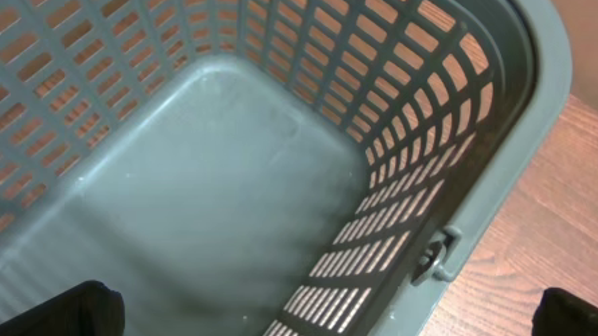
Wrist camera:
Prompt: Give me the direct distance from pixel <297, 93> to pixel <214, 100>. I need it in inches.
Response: 3.5in.

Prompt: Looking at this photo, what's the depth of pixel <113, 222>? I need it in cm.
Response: 42.0cm.

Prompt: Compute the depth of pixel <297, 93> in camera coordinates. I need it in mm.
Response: 460mm.

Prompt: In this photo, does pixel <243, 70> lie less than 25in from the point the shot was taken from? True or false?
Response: True.

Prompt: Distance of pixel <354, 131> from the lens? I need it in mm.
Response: 440mm.

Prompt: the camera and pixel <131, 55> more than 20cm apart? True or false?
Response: True.

